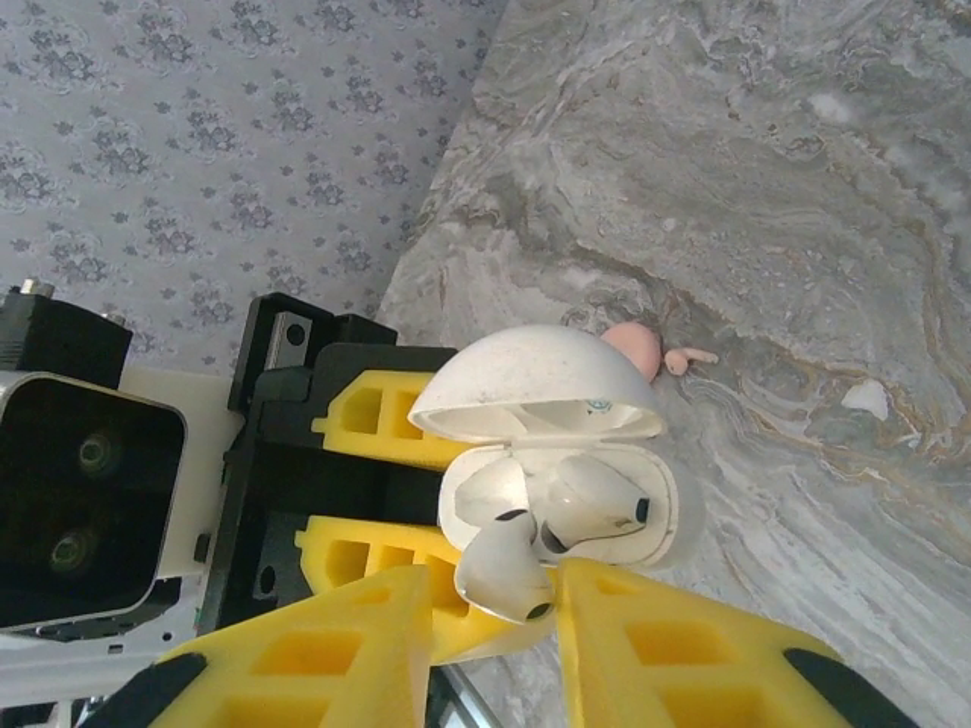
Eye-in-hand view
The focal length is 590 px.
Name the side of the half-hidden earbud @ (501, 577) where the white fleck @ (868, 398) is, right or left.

right

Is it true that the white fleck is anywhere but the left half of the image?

yes

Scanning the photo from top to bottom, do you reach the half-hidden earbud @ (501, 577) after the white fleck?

yes

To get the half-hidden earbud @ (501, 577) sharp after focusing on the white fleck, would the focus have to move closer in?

yes

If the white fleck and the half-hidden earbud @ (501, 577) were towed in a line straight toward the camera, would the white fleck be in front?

no

